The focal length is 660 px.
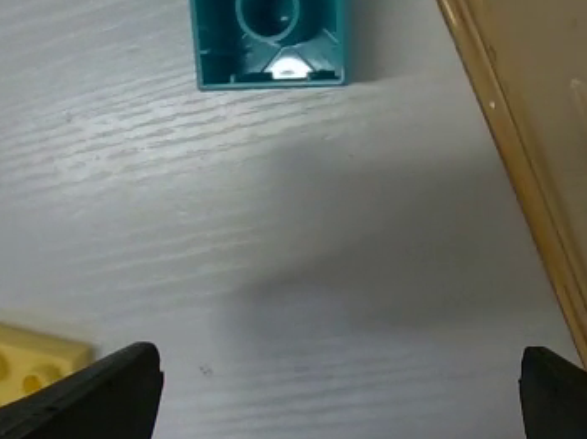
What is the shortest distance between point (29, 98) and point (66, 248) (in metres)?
0.04

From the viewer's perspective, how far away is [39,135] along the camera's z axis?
0.584ft

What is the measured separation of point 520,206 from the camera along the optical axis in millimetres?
155

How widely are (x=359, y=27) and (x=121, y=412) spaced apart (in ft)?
0.32

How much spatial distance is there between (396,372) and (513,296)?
0.04m

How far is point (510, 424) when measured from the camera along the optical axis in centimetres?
16.7

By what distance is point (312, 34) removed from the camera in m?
0.14

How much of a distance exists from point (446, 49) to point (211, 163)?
63mm

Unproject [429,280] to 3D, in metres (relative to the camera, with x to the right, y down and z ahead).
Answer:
(0.034, 0.015, 0.164)

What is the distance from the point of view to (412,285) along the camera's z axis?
16.5cm

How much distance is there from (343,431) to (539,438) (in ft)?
0.22

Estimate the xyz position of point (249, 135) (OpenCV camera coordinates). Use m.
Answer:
(-0.010, -0.020, 0.166)

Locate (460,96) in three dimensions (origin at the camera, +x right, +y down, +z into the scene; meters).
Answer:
(0.039, -0.028, 0.153)

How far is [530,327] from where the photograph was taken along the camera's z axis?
0.528ft

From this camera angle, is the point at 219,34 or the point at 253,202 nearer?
the point at 219,34

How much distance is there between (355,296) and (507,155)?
0.05 m

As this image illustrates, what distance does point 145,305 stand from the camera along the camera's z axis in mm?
182

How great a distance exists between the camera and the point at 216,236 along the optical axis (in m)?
0.17

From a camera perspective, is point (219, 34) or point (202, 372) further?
point (202, 372)

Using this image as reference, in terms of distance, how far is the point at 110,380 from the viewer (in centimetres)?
12.3

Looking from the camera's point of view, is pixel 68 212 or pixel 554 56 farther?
pixel 68 212
